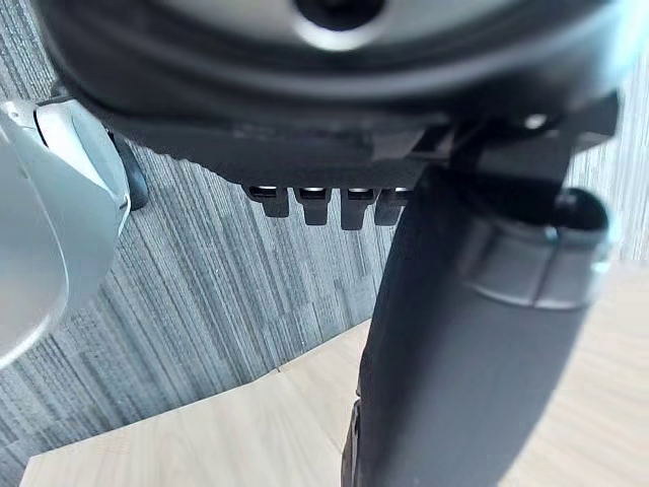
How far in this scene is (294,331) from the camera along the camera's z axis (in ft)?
2.32

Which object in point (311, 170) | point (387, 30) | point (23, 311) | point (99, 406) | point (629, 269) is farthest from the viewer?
point (629, 269)

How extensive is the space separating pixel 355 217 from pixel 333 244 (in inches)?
22.34

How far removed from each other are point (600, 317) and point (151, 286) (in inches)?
34.12

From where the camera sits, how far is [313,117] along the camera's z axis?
1.76 inches

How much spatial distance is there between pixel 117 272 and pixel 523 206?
24.21 inches

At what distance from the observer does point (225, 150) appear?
0.192ft

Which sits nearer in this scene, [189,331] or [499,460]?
[499,460]

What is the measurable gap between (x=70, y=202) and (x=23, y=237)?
0.05m

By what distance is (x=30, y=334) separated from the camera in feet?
0.62

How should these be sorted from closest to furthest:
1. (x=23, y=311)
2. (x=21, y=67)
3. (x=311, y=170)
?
(x=311, y=170), (x=23, y=311), (x=21, y=67)

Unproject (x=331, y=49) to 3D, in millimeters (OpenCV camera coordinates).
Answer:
(-1, -27, 39)

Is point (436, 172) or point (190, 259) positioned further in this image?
point (190, 259)

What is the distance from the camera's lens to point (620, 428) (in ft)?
1.33

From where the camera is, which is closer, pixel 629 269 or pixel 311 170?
pixel 311 170

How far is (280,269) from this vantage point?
2.155ft

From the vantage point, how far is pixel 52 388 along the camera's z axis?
50.2 centimetres

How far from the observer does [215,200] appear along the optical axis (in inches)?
22.13

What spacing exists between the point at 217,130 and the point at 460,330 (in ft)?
0.17

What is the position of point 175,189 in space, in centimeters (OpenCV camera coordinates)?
(-27.8, -12.3, 52.7)

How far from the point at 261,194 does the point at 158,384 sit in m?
0.62

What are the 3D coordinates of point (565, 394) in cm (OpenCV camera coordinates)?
(35.9, 21.0, 47.5)

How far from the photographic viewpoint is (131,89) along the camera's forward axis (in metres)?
0.04
